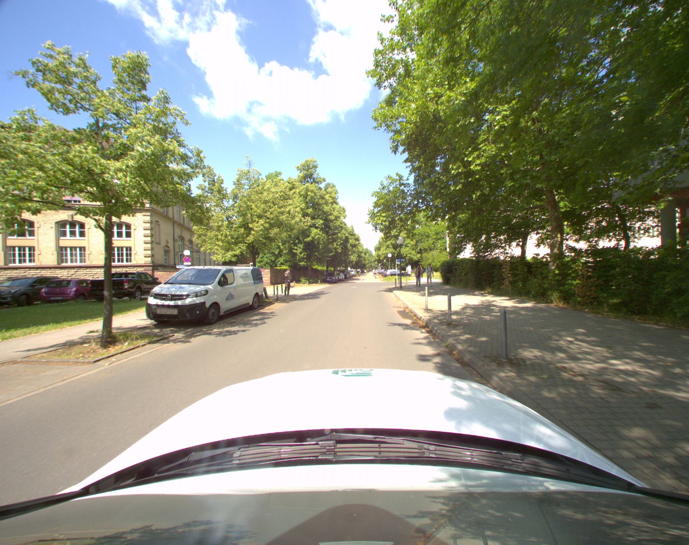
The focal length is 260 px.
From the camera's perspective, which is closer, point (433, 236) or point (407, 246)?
point (407, 246)

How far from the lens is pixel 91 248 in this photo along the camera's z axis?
2439cm

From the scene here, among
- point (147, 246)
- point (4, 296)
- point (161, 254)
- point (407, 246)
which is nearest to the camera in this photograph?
point (4, 296)

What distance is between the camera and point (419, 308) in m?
9.64

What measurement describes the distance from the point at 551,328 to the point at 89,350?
32.8 feet

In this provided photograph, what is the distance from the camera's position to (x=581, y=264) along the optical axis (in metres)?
9.01

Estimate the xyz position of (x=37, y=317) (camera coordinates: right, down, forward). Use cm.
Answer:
(-1142, 168, 945)

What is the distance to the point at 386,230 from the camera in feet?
57.7

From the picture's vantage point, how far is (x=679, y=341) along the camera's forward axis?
4.48m

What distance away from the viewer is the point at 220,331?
286 inches

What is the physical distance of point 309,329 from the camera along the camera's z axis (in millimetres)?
7082

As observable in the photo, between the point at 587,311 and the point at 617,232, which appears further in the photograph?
the point at 617,232

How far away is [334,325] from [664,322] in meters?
7.84

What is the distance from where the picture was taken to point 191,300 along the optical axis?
25.0 ft

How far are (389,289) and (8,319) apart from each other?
18.7 metres

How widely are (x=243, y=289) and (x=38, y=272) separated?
27006 mm

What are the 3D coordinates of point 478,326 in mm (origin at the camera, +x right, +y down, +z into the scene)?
(3143, 1332, 6282)

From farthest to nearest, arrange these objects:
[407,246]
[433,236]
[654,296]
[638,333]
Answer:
[433,236], [407,246], [654,296], [638,333]

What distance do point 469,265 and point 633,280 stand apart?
9.39 metres

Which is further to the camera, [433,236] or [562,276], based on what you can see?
[433,236]

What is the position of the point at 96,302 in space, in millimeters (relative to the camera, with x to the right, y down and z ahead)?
(-13762, 1678, 14014)

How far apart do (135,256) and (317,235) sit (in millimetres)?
18024

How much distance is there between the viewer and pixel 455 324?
6.58 meters
